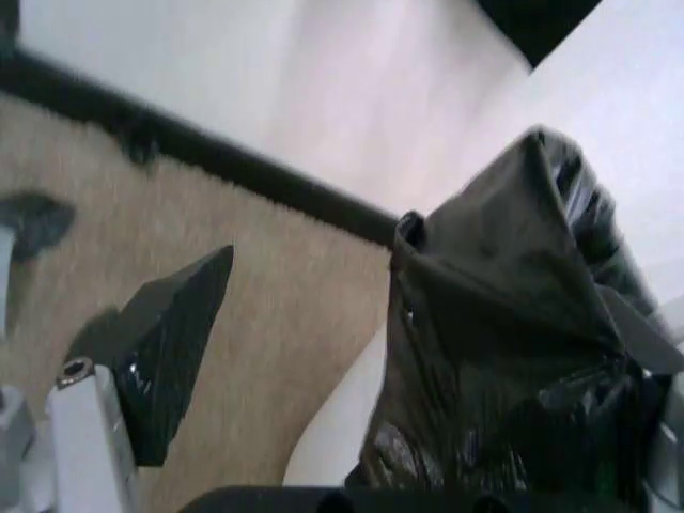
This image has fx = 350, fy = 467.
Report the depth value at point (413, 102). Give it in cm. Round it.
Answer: Looks like 43 cm.
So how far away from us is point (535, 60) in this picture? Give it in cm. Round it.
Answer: I'd say 36 cm.
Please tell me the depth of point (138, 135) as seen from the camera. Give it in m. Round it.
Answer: I'd say 0.45 m.
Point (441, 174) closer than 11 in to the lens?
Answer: No.
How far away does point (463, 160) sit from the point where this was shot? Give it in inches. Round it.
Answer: The depth is 19 in.
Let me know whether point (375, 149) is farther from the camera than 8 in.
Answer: Yes.
